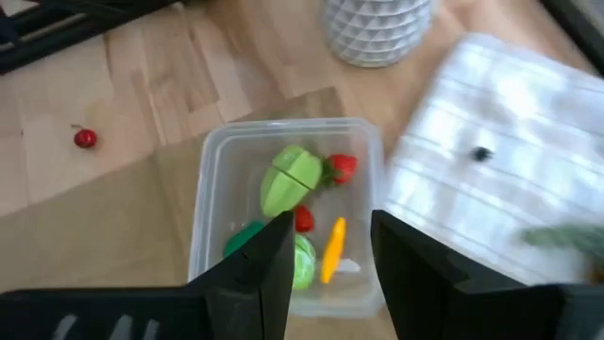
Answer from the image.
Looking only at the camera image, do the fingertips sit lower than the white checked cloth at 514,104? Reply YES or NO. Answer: YES
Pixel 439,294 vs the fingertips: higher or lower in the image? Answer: lower
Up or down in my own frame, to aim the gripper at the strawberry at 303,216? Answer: down
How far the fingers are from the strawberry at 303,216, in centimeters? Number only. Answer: 20
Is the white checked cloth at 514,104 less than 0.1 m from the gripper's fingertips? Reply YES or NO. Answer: NO
